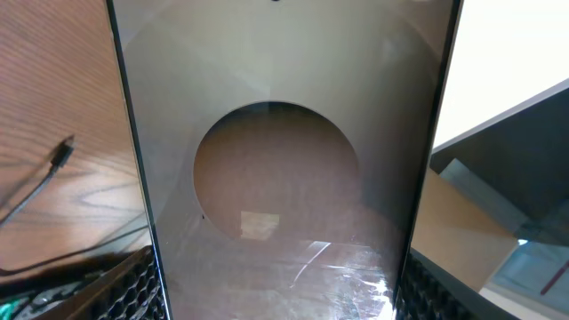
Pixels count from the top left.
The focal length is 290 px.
[request] Tell me the depth offset from the surface at (394,116) to the surface at (124,130). Answer in inches.
[reply] Roughly 10.8 inches
[request] How far into the scene is the surface at (194,130), counting from the camera? Answer in inches.
[reply] Roughly 2.9 inches
[request] Distance to the surface at (5,85) exceeds distance to the surface at (166,38) by how much? Answer in inches.
[reply] Roughly 5.8 inches
[request] Estimate the distance between the camera and the surface at (264,68). Answer in inches.
[reply] Roughly 2.7 inches
[request] What is the distance between the camera and the surface at (218,54)? Answer in inches.
[reply] Roughly 2.6 inches
[request] How far from the surface at (394,116) is the surface at (194,130)? Answer in inches.
[reply] Roughly 2.0 inches
